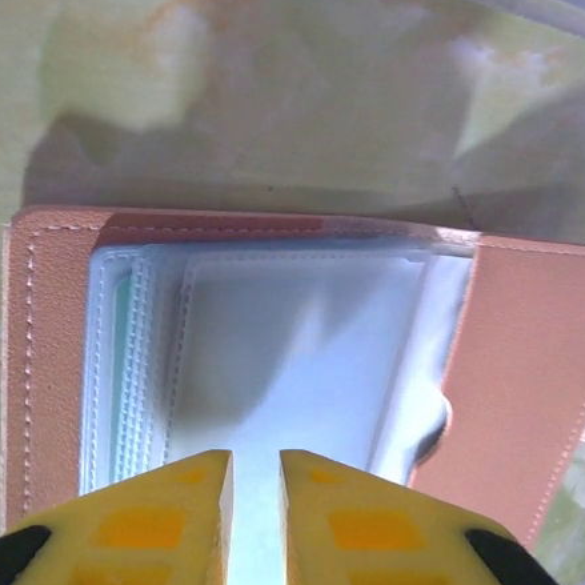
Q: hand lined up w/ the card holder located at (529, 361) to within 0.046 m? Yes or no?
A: No
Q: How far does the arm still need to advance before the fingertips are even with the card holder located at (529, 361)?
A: The card holder located at (529, 361) is 0.045 m ahead.
